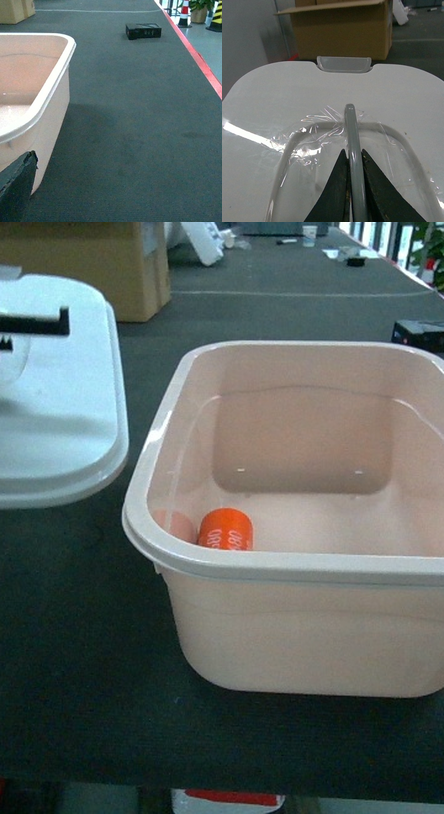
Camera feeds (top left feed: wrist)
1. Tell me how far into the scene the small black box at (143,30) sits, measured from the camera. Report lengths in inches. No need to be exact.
38
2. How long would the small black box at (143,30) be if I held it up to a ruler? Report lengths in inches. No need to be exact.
6
